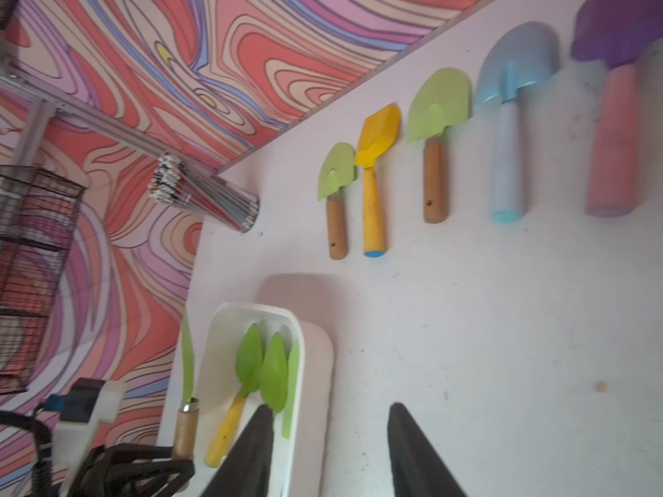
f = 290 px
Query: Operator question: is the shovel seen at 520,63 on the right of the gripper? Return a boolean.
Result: true
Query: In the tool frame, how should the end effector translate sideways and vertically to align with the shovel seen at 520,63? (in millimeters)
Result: right 181 mm, then up 120 mm
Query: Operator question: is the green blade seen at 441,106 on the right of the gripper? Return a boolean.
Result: true
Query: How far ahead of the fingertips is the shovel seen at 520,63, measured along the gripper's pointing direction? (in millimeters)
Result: around 260 mm
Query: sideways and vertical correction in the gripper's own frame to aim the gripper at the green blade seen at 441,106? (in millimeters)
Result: right 127 mm, then up 85 mm
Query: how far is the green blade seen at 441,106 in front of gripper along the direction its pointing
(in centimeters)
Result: around 30.7 cm
